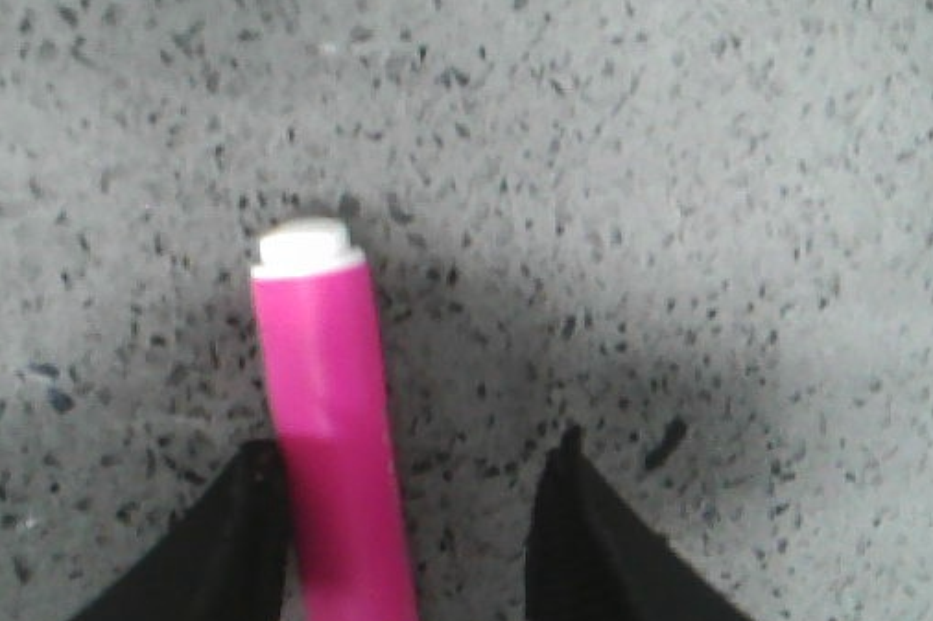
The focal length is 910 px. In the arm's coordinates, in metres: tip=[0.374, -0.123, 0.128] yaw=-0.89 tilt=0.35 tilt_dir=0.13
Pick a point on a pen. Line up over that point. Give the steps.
Pen: pixel (338, 478)
Where the gripper would land: (409, 512)
Error right in the image: about -0.010 m
Error up in the image: about 0.005 m
Image right, in the arm's axes = (cos(yaw), sin(yaw)) = (cos(-0.89), sin(-0.89)) = (0.629, -0.777)
Image up, in the arm's axes = (-sin(yaw), cos(yaw)) = (0.777, 0.629)
Move = error right * image right + error up * image up = -0.010 * (0.629, -0.777) + 0.005 * (0.777, 0.629) = (-0.002, 0.011) m
New position = tip + move = (0.374, -0.123) + (-0.002, 0.011) = (0.372, -0.112) m
Distance to move = sqrt((-0.002)^2 + 0.011^2) = 0.011 m
Lined up before moving (within 0.02 m)? 0.011 < 0.02, so yes
